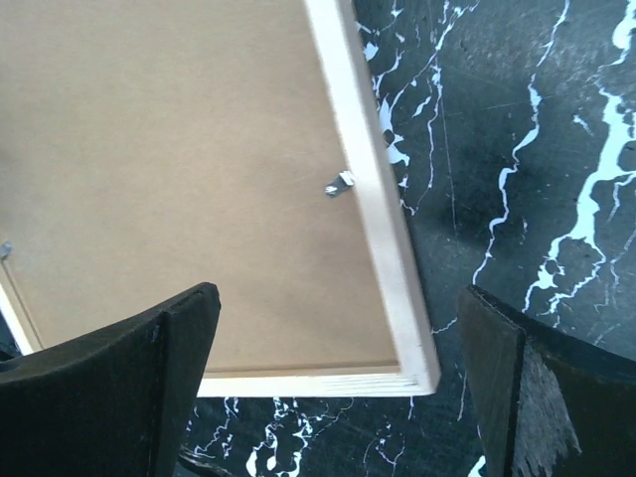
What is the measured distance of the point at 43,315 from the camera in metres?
0.379

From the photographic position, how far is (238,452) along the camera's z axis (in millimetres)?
329

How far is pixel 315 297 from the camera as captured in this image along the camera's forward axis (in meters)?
0.256

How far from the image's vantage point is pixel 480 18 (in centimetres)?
17.8

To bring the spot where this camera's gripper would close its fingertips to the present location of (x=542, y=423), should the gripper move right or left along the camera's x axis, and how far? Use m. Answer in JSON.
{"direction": "right", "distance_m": 0.037}

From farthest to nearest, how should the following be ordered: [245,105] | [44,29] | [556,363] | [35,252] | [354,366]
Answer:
[35,252] → [44,29] → [354,366] → [245,105] → [556,363]

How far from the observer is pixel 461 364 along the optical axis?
0.751ft

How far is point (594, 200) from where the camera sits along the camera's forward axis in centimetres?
17.9

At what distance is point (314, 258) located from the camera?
0.816ft

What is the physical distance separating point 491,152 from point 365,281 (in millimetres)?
95

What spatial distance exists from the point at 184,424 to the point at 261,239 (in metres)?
0.148

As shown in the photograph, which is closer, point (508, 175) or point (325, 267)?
point (508, 175)

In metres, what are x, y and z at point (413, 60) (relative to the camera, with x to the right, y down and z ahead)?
(0.044, -0.082, 0.194)

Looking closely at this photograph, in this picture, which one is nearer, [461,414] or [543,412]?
[543,412]

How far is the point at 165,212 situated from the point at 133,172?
0.033 m

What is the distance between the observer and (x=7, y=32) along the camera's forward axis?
296 millimetres

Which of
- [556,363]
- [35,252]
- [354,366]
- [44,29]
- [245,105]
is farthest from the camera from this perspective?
[35,252]

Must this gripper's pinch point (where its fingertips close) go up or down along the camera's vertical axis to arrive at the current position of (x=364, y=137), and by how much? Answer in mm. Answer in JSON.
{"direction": "up", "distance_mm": 68}

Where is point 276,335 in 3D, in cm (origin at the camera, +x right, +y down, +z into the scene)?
(-2.6, 6.2, 27.8)

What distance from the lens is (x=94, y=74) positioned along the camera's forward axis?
0.276 metres

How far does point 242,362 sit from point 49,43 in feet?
0.778

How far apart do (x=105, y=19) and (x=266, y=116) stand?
0.116 m

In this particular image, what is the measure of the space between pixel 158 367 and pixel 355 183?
0.139 meters

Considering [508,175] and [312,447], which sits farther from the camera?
[312,447]

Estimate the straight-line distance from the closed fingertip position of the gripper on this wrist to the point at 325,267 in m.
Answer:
0.098

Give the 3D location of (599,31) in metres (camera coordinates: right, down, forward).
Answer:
(0.112, -0.083, 0.161)

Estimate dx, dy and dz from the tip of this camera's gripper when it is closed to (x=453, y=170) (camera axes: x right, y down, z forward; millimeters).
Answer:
(59, -52, 52)
